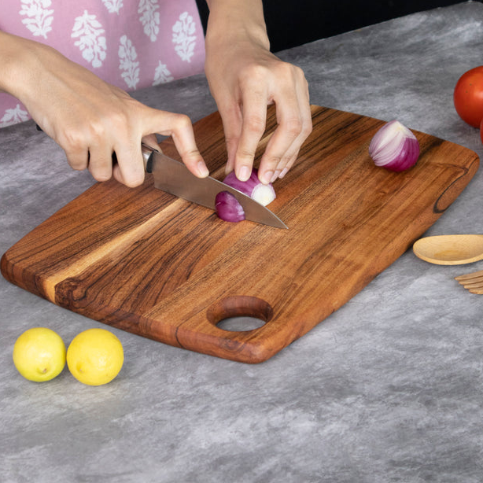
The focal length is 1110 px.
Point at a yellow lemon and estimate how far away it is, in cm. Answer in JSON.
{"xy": [95, 356], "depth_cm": 86.3}
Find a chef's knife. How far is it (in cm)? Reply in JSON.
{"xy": [200, 188], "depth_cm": 105.7}
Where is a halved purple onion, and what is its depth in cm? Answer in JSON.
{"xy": [245, 187], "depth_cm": 106.0}
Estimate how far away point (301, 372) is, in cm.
88.5
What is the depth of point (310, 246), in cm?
99.7
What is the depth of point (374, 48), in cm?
139.7
